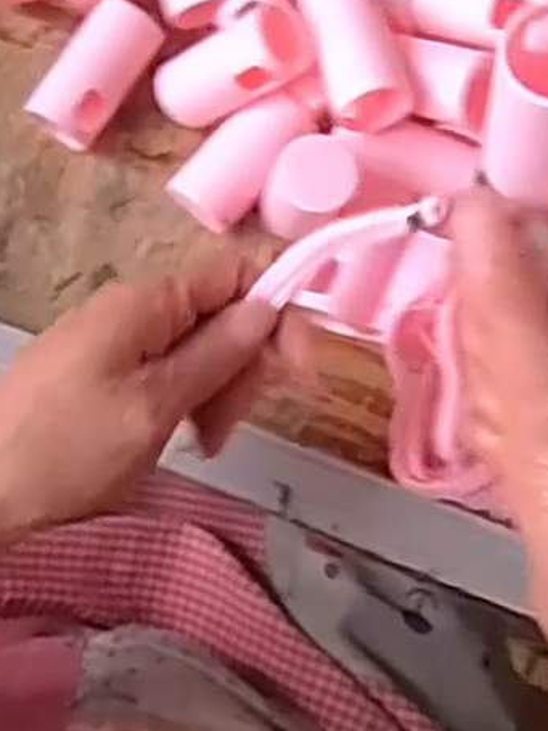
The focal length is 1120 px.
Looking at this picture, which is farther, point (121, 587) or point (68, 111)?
point (121, 587)

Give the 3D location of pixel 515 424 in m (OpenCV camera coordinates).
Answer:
(0.063, 0.015, 0.302)

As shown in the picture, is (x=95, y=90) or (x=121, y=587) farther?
(x=121, y=587)

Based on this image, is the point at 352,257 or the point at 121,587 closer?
the point at 352,257

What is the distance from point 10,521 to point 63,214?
0.652ft

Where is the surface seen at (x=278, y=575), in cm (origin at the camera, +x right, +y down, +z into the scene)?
(0.1, 9.6, 53.4)

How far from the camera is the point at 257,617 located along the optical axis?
0.518 m

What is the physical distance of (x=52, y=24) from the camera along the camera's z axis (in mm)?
487

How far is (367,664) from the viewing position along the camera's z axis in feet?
1.653

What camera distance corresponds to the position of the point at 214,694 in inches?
18.07

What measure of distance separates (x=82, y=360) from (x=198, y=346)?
4.2 cm

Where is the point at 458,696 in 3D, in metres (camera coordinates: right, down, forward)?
(0.080, 0.144, 0.521)

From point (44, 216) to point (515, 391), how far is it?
0.254m

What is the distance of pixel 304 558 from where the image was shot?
0.528 meters

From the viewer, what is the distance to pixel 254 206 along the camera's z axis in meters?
0.474

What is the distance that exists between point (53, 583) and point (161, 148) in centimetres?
20.1

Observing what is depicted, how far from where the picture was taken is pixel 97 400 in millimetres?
317

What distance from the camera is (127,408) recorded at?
12.63 inches

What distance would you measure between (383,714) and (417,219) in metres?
0.252

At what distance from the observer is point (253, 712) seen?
46.3 centimetres

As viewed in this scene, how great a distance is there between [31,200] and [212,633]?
0.700 ft
